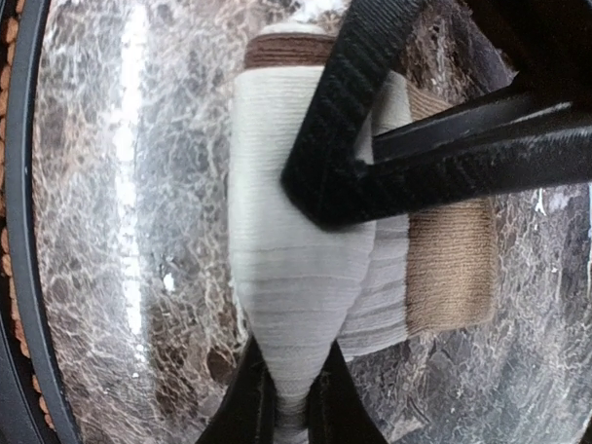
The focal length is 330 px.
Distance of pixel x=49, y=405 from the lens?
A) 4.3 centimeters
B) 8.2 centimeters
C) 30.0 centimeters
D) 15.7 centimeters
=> B) 8.2 centimeters
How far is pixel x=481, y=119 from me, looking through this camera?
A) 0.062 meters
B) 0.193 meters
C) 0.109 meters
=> A) 0.062 meters
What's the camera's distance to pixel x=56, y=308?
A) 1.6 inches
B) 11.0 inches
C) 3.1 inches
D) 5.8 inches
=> C) 3.1 inches
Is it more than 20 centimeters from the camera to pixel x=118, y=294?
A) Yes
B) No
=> B) No
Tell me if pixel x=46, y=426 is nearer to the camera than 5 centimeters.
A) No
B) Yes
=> A) No
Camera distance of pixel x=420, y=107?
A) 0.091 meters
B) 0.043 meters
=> A) 0.091 meters
